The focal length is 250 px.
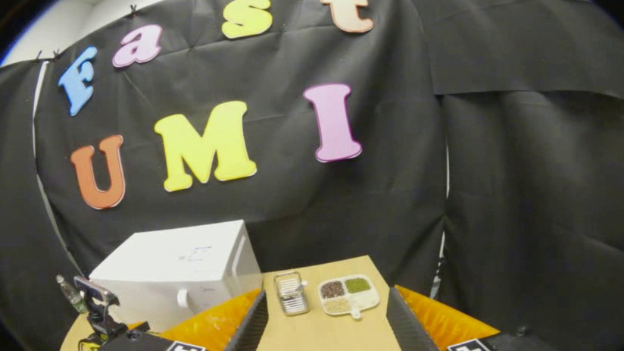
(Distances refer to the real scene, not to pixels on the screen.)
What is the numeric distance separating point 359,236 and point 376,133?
0.462 m

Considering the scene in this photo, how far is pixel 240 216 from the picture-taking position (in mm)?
857

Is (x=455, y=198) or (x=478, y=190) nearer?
(x=478, y=190)

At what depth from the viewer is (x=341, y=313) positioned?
1.785 feet

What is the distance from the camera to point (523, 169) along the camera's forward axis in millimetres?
495

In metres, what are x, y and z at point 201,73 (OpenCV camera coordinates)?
(-0.409, -0.442, 0.764)

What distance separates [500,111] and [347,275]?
2.558ft

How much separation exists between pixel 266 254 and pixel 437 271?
2.792 feet

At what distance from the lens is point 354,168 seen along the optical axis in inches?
34.57

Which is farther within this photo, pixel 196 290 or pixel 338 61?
pixel 338 61

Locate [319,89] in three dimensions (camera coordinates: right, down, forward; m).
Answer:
(0.024, -0.347, 0.815)

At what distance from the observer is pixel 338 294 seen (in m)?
0.631

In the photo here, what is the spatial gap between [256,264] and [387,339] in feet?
1.636

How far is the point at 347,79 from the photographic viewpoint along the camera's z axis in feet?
2.647

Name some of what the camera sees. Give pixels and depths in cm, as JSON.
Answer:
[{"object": "metal box", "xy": [290, 293], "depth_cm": 62.5}, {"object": "microwave", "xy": [179, 268], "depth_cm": 45.5}]

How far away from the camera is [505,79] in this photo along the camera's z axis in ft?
1.559

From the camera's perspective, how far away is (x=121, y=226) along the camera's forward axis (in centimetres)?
75.8

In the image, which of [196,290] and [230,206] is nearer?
[196,290]
